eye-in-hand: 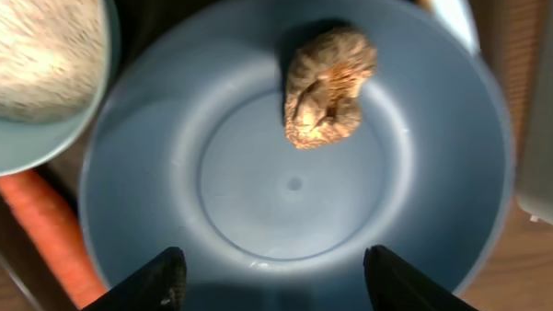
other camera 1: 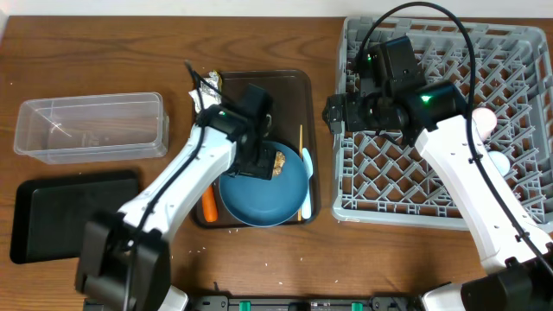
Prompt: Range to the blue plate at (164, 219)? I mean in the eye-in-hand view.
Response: about 16.5 cm

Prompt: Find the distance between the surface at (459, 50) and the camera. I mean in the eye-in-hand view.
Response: about 12.2 cm

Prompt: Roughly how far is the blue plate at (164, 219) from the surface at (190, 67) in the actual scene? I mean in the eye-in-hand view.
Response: about 8.5 cm

